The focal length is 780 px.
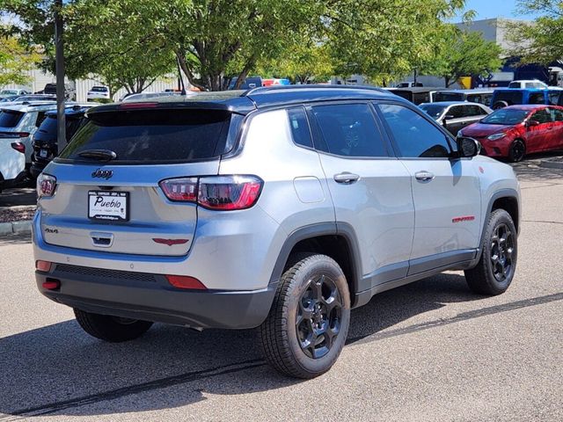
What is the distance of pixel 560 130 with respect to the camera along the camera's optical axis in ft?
70.9

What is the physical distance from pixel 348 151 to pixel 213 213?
1.33m

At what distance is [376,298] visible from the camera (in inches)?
272

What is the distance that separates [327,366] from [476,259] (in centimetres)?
215

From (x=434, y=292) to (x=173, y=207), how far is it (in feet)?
11.3

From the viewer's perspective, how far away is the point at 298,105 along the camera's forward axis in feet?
16.7

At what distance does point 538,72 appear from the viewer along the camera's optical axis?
59406 millimetres

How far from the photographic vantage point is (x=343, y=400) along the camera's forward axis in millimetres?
4535

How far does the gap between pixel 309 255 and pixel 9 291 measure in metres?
3.79

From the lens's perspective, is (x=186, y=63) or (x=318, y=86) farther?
(x=186, y=63)

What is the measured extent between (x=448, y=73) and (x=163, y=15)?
44.3m

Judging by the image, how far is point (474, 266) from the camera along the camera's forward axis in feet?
21.7

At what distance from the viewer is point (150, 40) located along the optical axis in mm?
12703

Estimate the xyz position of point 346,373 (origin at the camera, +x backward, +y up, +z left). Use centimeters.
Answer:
(-499, -104, -41)

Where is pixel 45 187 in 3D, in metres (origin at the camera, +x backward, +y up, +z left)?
(-5.07, 0.15, 1.53)

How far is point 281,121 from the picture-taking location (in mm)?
4898

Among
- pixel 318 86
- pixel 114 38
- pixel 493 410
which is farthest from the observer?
pixel 114 38

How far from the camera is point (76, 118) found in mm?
14891

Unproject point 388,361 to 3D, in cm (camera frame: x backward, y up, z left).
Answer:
(-518, -100, -71)

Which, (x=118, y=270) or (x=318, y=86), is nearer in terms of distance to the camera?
(x=118, y=270)

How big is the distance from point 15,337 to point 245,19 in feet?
24.7

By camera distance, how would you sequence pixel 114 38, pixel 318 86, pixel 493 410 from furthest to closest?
1. pixel 114 38
2. pixel 318 86
3. pixel 493 410

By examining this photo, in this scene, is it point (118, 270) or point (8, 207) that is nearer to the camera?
point (118, 270)
